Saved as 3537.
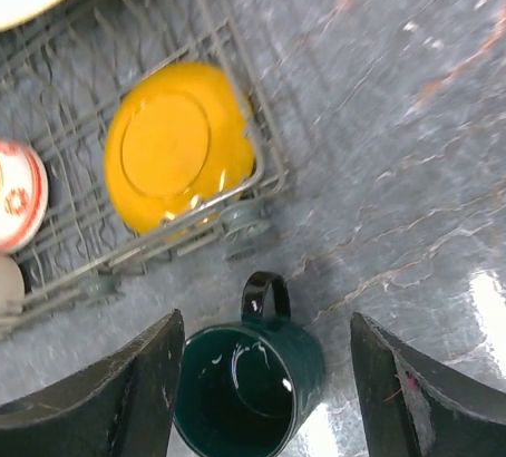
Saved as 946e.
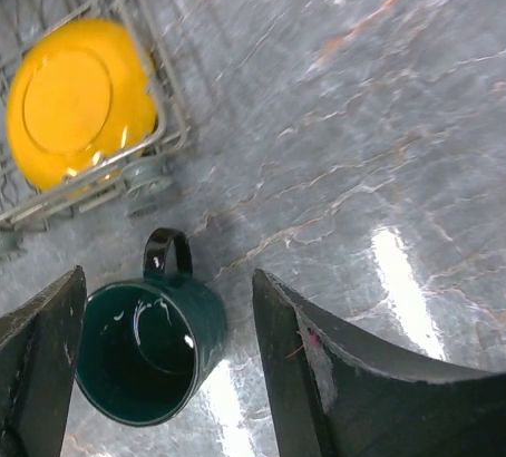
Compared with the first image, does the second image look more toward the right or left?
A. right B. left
A.
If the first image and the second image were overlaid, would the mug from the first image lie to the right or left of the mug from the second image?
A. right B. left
A.
